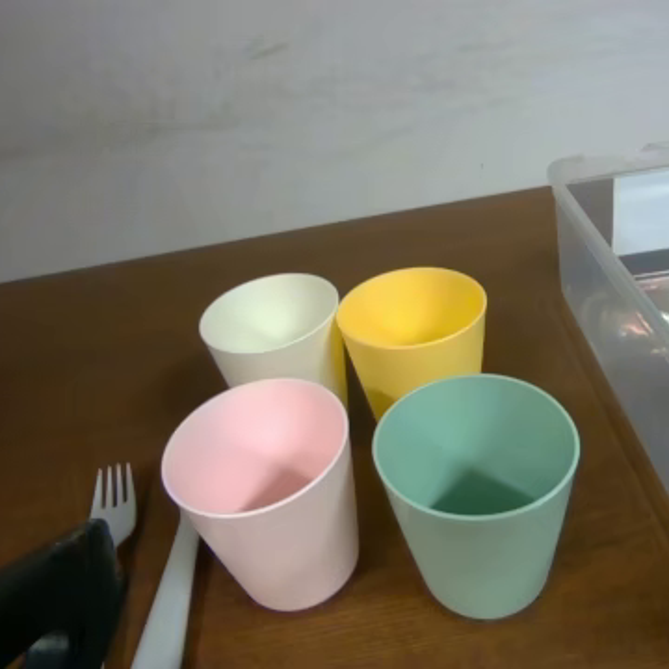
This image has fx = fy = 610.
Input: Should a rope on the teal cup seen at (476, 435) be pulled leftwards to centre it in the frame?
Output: yes
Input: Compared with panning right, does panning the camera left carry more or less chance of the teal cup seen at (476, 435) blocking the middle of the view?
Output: less
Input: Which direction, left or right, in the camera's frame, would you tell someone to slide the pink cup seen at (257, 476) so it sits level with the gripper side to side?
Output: right
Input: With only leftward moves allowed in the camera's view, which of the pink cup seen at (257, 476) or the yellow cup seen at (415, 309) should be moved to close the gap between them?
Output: the yellow cup
